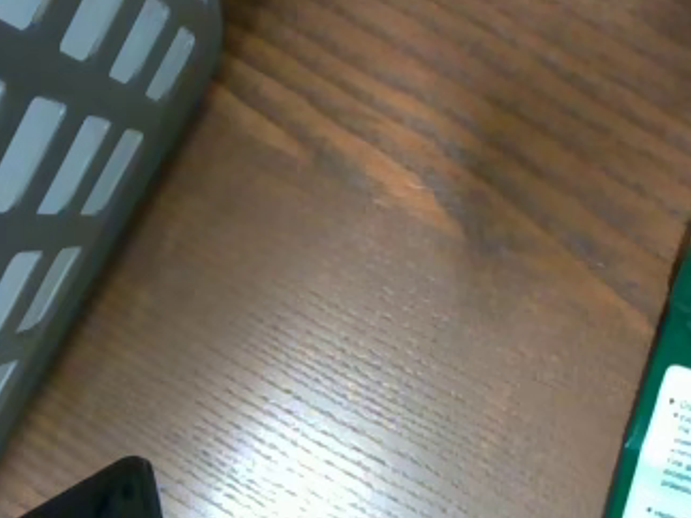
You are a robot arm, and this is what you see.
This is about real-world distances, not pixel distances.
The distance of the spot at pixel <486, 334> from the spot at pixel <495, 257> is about 0.026 m.
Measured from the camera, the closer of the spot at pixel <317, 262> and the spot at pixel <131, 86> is the spot at pixel <131, 86>.
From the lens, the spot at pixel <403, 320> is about 0.233 m away.
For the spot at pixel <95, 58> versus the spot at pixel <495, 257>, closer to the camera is the spot at pixel <95, 58>.
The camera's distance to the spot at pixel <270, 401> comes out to 0.241 m.
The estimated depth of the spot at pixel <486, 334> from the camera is 0.228 m.
